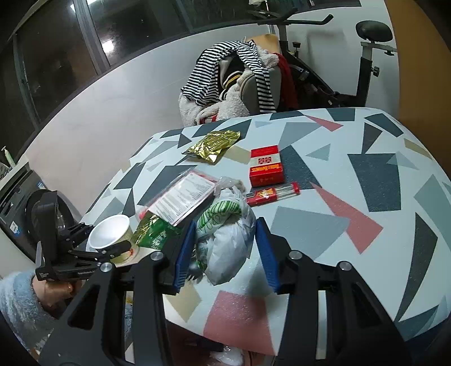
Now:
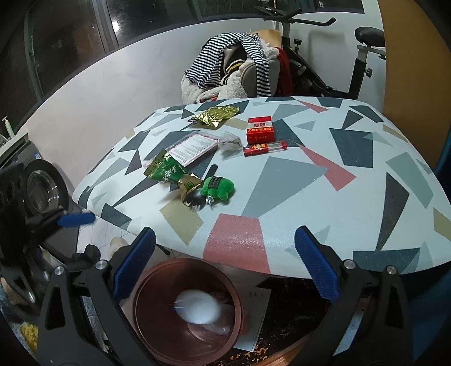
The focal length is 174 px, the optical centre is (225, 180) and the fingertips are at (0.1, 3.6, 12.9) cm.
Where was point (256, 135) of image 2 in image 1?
[261, 176]
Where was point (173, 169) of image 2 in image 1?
[163, 234]
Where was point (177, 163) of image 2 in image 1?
[167, 224]
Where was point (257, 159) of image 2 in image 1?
[264, 210]
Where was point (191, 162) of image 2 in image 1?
[185, 217]
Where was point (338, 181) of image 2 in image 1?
[362, 238]
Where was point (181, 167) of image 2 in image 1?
[172, 228]
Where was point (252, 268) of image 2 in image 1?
[257, 350]
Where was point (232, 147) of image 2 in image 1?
[233, 196]
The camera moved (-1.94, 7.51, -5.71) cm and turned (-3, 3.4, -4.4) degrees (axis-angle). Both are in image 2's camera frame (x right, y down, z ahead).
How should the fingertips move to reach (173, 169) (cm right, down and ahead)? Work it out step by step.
Same point in image 1: (163, 234)
Lens distortion: too large to triangulate
Depth by eye ≈ 28.0 cm
Right of the camera ≈ -8.6 cm
Down from the camera ≈ -1.8 cm
Offset = (right, down, depth) − fingertips = (-8.6, -1.8, 28.0) − (0.1, 3.6, 12.9) = (-8.7, -5.4, 15.1) cm
Would closing now pinch that exact spot? no
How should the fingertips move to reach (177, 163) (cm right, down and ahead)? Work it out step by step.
Same point in image 1: (167, 224)
Lens distortion: too large to triangulate
Depth by eye ≈ 29.1 cm
Right of the camera ≈ -8.3 cm
Down from the camera ≈ -3.0 cm
Offset = (right, down, depth) − fingertips = (-8.3, -3.0, 29.1) − (0.1, 3.6, 12.9) = (-8.4, -6.6, 16.2) cm
Would closing now pinch that exact spot? no
